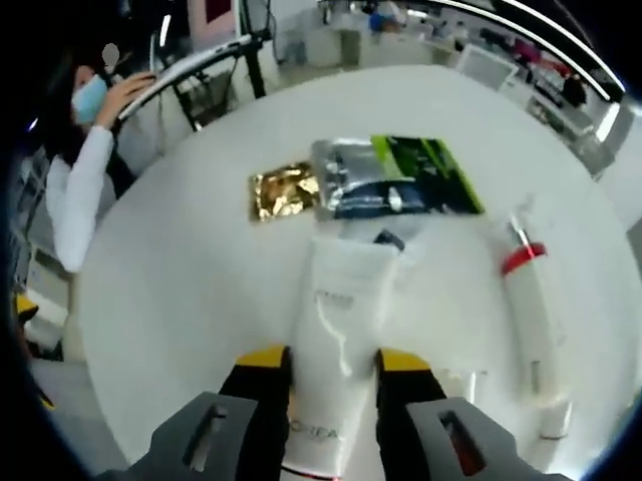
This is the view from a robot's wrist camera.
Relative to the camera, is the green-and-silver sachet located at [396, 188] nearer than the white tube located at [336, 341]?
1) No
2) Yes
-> 1) No
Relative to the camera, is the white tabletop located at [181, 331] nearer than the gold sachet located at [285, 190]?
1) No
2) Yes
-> 2) Yes
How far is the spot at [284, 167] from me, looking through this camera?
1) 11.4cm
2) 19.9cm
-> 2) 19.9cm
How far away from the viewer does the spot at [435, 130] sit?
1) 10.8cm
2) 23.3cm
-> 2) 23.3cm
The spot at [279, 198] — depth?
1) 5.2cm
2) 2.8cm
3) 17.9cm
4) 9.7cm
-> 3) 17.9cm
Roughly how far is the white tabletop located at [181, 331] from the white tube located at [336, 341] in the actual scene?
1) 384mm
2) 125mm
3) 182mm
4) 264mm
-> 2) 125mm
